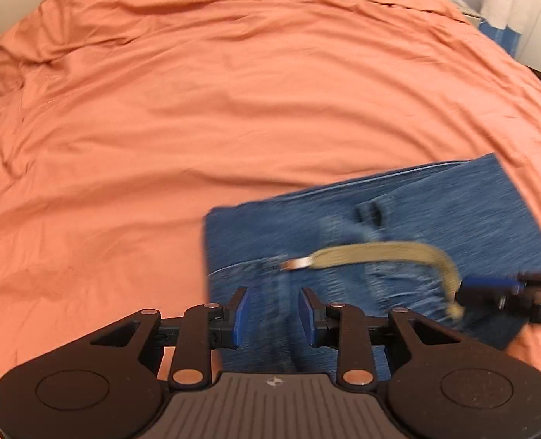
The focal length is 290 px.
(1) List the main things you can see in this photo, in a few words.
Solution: Orange bedding, blue garment, tan drawstring, black grippers
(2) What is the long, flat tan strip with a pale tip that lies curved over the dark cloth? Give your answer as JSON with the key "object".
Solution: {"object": "drawstring"}
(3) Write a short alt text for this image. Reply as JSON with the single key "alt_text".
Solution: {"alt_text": "Black robot grippers reaching toward a piece of dark blue clothing lying on rumpled orange fabric"}
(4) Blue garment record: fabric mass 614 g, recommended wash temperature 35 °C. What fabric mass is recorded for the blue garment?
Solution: The blue garment's recorded fabric mass is 614 g.
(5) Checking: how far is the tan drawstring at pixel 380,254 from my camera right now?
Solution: 25.4 centimeters.
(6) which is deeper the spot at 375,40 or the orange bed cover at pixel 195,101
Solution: The spot at 375,40.
